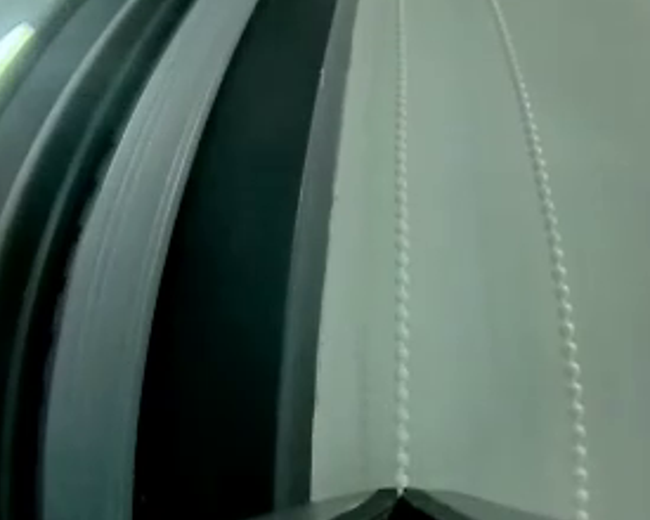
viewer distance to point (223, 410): 102mm
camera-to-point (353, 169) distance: 169mm
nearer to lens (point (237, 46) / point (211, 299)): point (211, 299)
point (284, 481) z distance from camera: 95mm
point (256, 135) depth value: 142mm
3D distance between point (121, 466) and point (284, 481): 47mm
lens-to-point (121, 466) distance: 87mm
